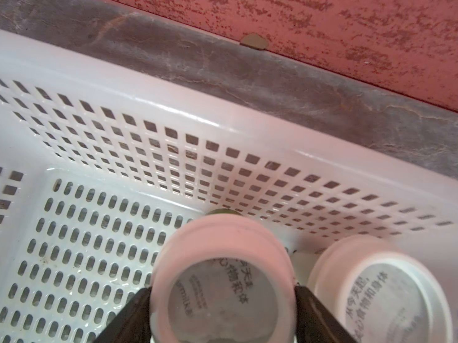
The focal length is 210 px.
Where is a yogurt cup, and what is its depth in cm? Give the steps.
Location: (216, 237)
Opposite edges: (151, 292), (294, 292)
Apparent size = 294 - 151 = 143 px
True size: about 5.8 cm
Distance from the camera = focal length * true size / apparent size = 210 * 5.8 / 143 = 8.5 cm
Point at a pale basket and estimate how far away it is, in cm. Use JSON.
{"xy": [216, 106], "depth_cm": 8.9}
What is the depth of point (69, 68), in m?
0.09
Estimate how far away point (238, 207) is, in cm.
16.0
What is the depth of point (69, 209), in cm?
17.2
